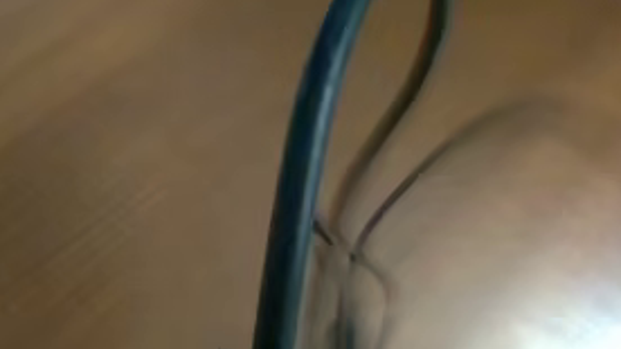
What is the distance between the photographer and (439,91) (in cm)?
62.4

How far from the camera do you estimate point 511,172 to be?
24.05 inches

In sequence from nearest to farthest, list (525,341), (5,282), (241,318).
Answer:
1. (5,282)
2. (241,318)
3. (525,341)

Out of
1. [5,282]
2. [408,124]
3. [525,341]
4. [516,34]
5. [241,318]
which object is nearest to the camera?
[5,282]

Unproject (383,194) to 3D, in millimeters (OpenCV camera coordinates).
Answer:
(55, 15, 569)

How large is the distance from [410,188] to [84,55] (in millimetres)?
271

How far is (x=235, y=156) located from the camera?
546 millimetres

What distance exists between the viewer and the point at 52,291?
0.47 meters

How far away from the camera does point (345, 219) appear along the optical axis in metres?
0.55

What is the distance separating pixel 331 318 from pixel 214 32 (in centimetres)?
24.4

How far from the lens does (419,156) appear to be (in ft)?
1.94

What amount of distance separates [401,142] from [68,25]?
0.28 m

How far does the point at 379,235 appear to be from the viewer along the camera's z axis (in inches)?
21.79

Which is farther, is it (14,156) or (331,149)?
(331,149)

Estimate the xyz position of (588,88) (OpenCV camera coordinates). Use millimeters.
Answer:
(251, -78, 672)

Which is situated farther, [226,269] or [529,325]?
[529,325]

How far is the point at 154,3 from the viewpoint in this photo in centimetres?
58.1

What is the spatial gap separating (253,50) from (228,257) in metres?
0.18

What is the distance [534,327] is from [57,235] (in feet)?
1.16

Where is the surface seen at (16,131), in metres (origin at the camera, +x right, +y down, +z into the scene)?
(-0.208, -0.030, 0.507)

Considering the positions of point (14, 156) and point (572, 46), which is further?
point (572, 46)

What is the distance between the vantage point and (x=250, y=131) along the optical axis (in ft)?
1.83

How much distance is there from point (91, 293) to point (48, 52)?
0.615ft
